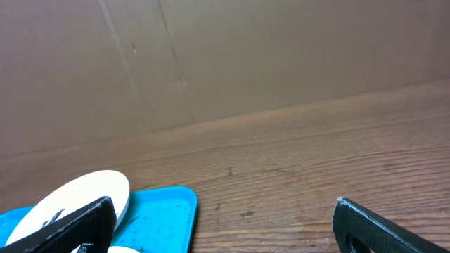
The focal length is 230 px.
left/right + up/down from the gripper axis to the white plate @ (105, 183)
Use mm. left by 218 millimetres / down by 200 millimetres
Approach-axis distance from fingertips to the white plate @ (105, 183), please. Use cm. approx. 26.4 centimetres
